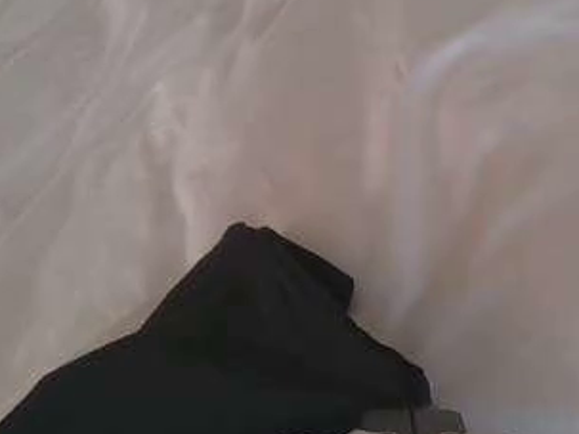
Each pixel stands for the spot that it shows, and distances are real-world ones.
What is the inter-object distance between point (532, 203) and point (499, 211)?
14mm

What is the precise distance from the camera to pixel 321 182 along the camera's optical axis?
37.1 cm

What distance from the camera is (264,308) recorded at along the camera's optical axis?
31.2 centimetres

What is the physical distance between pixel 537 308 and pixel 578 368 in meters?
0.030

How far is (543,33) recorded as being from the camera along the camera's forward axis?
36.1 cm

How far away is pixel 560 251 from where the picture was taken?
0.270 m

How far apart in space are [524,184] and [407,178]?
5.8 centimetres

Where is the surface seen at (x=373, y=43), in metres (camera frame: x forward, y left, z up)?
(0.421, -0.048, 0.097)

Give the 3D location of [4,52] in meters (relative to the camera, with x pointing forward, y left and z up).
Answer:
(0.760, 0.272, 0.158)

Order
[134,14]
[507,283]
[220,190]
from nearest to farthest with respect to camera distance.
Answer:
[507,283], [220,190], [134,14]

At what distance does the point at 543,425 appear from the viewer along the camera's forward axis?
22.9 centimetres

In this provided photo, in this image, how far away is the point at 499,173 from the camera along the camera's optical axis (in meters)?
0.314

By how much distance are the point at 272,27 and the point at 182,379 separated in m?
0.251

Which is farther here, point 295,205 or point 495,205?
point 295,205

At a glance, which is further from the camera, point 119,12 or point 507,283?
point 119,12

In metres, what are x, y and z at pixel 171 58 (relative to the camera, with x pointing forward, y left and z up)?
(0.570, 0.086, 0.117)

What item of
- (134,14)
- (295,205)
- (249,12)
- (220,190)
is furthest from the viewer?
(134,14)

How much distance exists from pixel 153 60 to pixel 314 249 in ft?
0.980

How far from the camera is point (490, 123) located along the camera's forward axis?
1.107 feet

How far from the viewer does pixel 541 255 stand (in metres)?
0.274

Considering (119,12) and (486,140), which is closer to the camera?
(486,140)

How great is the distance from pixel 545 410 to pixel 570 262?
59 millimetres

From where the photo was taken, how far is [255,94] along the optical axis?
1.455 ft
